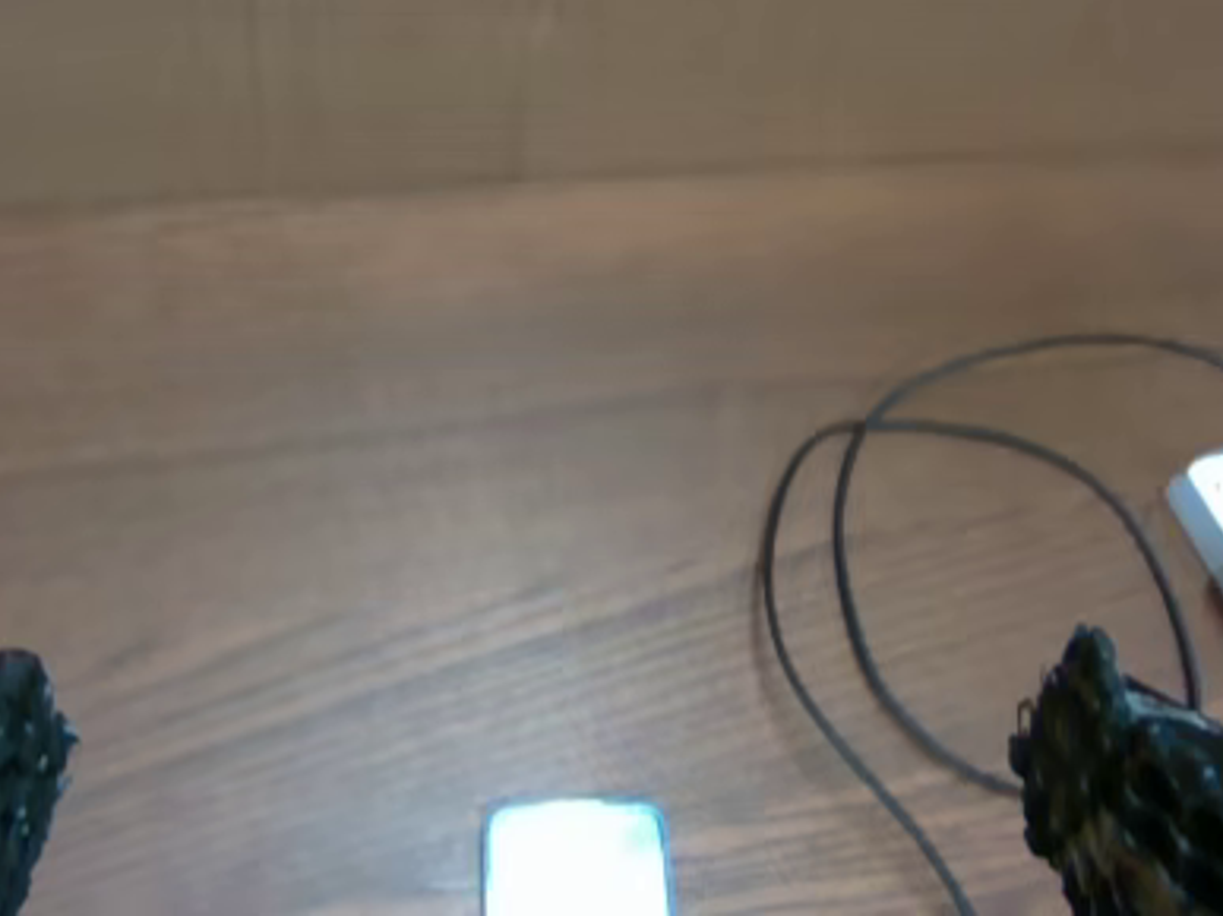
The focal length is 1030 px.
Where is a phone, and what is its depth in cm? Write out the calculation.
Position in the image: (573, 854)
Opposite edges: (481, 857), (668, 857)
Size in pixels = 668 - 481 = 187 px
Real size ≈ 7.7 cm
Distance = focal length · real size / size in pixels = 1030 · 7.7 / 187 = 42.4 cm
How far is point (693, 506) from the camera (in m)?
0.530
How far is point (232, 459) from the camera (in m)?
0.504
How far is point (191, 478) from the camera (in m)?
0.495
